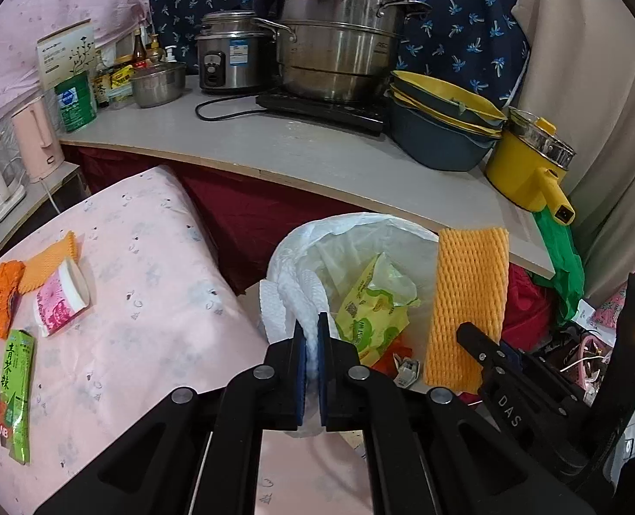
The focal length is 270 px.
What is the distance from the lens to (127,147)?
0.417 meters

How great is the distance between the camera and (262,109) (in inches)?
20.48

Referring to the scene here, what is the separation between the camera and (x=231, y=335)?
0.231 metres

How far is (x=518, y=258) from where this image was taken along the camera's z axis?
0.310m

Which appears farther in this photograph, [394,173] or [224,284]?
[394,173]

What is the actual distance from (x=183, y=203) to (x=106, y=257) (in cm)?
14.9

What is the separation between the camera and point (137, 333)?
217 mm

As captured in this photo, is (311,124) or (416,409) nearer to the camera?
(416,409)

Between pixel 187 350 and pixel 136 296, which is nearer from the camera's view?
pixel 187 350

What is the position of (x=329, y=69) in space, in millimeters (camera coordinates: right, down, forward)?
(25, -362, 419)

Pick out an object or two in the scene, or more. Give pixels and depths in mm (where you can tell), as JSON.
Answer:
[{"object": "paper cup", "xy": [62, 304]}, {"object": "wooden shelf", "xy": [311, 153], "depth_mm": 410}, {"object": "green tea packet", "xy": [17, 394]}, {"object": "white-lined trash bin", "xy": [293, 248], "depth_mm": 288}, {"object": "rice cooker", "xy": [231, 58], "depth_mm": 522}, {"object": "yellow electric pot", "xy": [527, 165], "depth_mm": 348}]

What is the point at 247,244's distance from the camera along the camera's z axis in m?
0.653

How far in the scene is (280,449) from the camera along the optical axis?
170 mm

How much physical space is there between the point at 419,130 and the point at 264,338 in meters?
0.397

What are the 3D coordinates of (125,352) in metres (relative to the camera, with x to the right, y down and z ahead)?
(-0.190, 0.096, 0.200)

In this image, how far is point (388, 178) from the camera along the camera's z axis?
385 millimetres

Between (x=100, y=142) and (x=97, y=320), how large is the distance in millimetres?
499

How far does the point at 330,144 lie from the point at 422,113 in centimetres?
17.0
